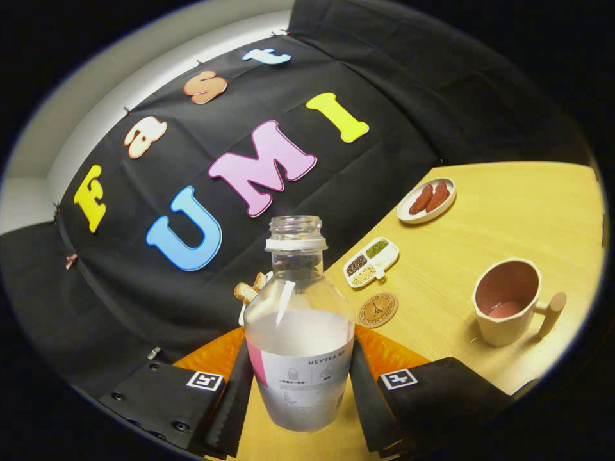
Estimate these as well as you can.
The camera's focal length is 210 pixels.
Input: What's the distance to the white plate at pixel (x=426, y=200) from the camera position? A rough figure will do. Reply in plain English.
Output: The distance between the lens and the white plate at pixel (x=426, y=200) is 57 cm.
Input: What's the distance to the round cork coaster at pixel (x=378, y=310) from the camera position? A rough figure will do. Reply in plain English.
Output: The distance between the lens and the round cork coaster at pixel (x=378, y=310) is 38 cm.
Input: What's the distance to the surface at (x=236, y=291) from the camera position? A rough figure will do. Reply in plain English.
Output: The distance between the lens and the surface at (x=236, y=291) is 48 cm.
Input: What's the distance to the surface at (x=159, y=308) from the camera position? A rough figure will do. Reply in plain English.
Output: The distance between the lens and the surface at (x=159, y=308) is 68 cm.
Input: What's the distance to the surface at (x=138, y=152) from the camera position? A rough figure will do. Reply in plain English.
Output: The distance between the lens and the surface at (x=138, y=152) is 66 cm.
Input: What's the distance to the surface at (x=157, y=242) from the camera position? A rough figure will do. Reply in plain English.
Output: The distance between the lens and the surface at (x=157, y=242) is 69 cm.
